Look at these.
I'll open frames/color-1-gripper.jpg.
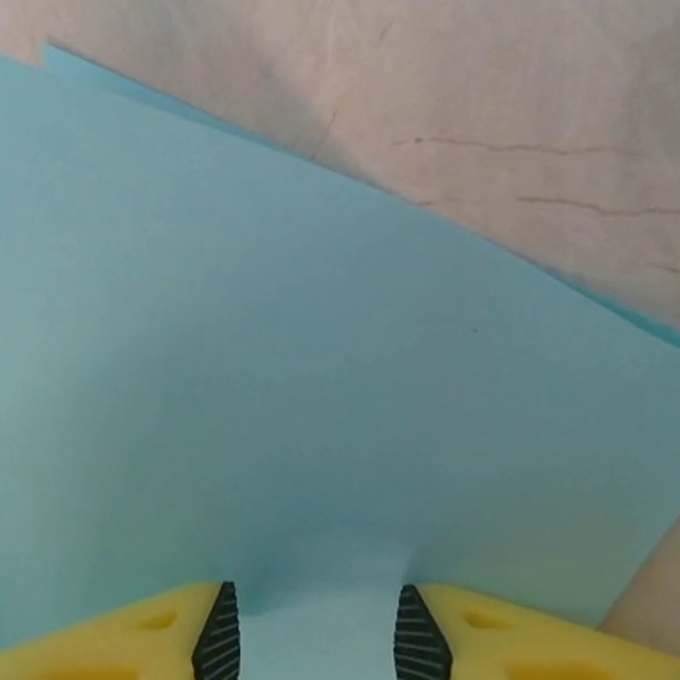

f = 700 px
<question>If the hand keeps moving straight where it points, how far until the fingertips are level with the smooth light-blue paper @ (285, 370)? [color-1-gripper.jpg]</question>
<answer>0.9 cm</answer>
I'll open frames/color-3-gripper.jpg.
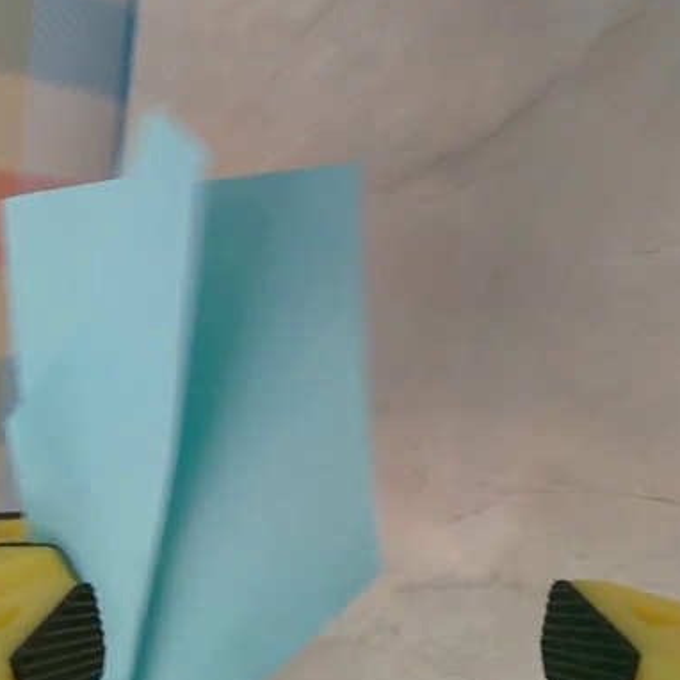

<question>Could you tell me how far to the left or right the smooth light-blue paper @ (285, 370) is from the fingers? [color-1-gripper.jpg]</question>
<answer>Left: 0.5 cm</answer>
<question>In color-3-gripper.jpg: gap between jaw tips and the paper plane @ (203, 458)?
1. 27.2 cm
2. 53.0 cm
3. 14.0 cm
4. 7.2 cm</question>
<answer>4</answer>
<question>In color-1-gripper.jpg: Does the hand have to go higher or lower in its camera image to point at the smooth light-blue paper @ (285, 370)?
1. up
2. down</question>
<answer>1</answer>
